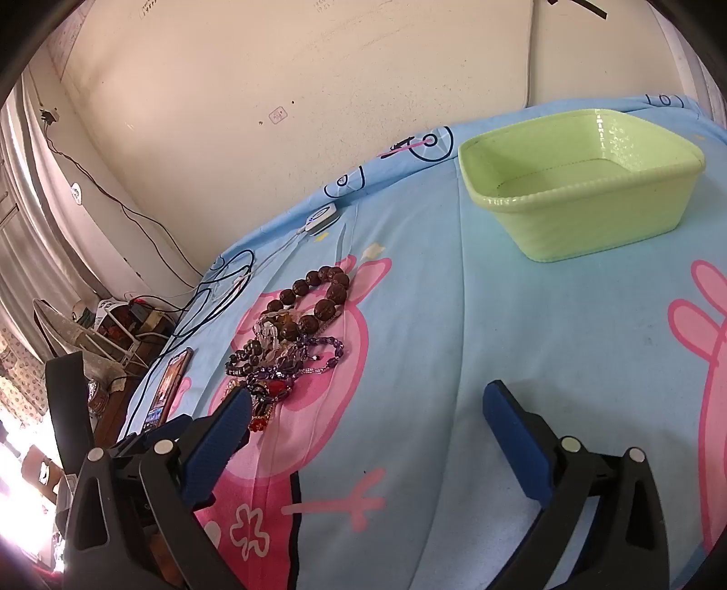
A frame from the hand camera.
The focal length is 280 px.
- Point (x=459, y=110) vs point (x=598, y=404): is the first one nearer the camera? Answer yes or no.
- No.
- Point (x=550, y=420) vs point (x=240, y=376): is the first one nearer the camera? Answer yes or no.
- Yes.
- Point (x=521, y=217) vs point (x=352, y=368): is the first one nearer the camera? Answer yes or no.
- Yes.
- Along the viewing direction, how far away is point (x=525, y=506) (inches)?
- 2.8 inches.
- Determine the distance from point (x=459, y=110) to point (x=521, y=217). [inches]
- 13.0 inches.
